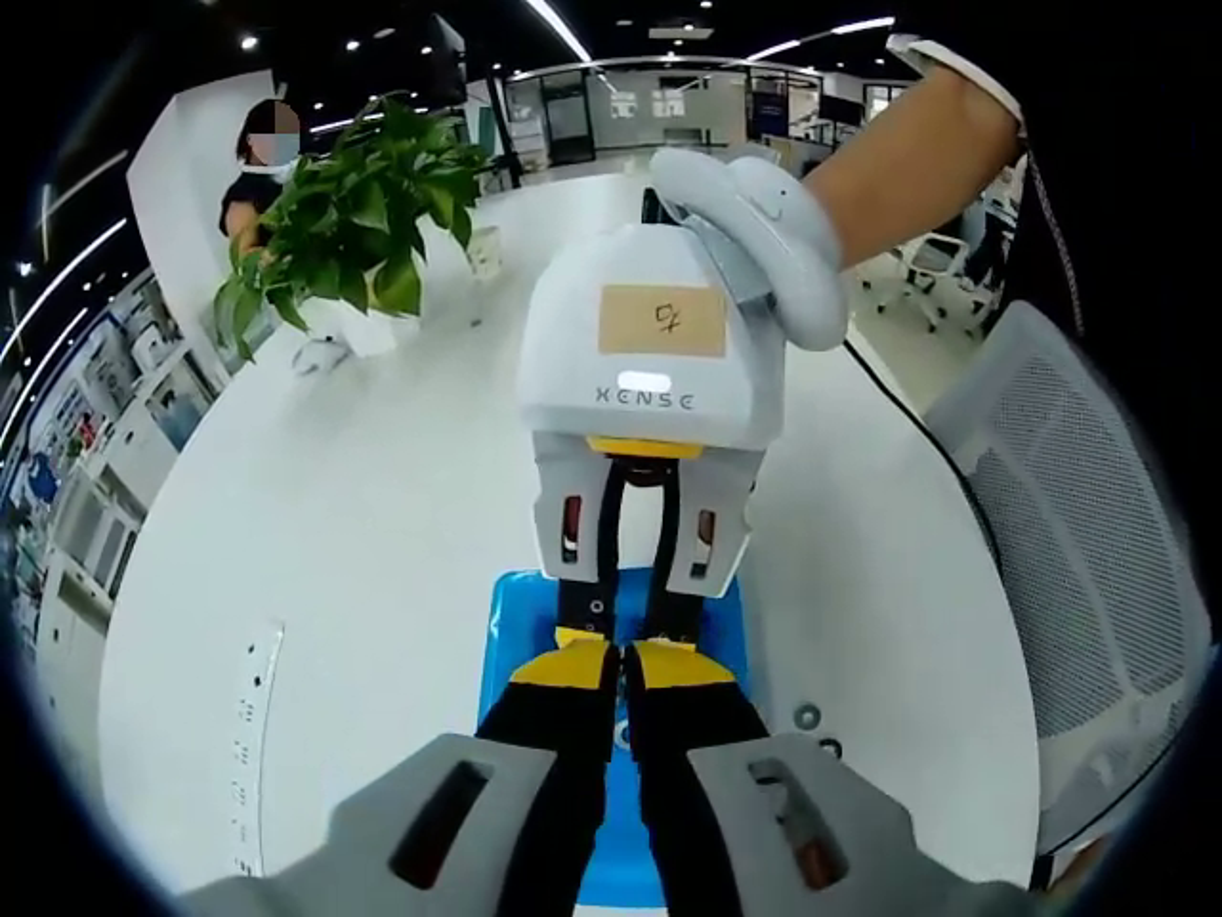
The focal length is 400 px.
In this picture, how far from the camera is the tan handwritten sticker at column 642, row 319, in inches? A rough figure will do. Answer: 3in, roughly.
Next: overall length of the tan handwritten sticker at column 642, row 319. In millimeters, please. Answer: 25mm or so.
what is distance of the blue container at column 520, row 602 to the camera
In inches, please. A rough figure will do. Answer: Estimated at 8in.
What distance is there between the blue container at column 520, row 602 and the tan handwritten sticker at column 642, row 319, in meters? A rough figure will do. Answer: It comes to 0.17m.
